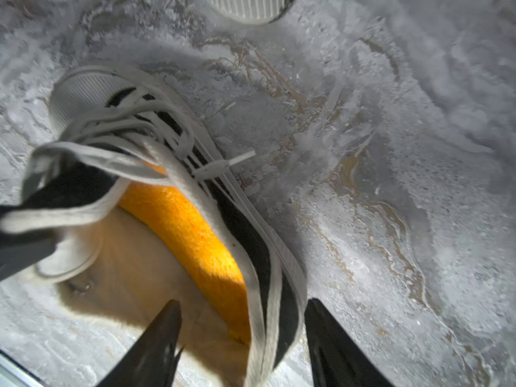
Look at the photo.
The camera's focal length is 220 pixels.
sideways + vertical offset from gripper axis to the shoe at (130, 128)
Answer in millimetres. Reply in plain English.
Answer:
To center the shoe at (130, 128) on the tool axis, the gripper moves 63mm left and 63mm up.
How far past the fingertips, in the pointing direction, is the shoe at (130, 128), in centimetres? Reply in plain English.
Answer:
Projected onto the approach axis, the distance from the fingertips to the shoe at (130, 128) comes to 5.6cm.
